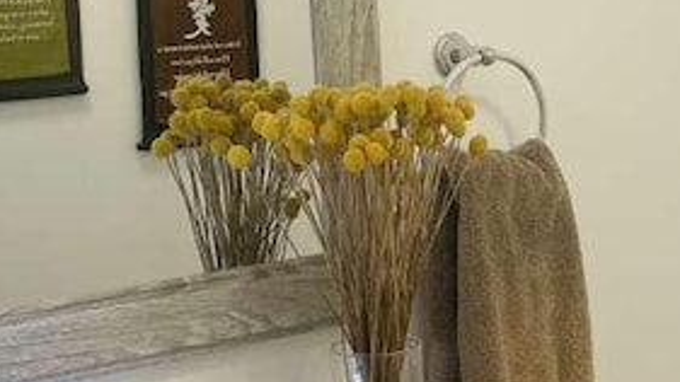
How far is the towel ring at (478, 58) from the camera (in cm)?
186.7
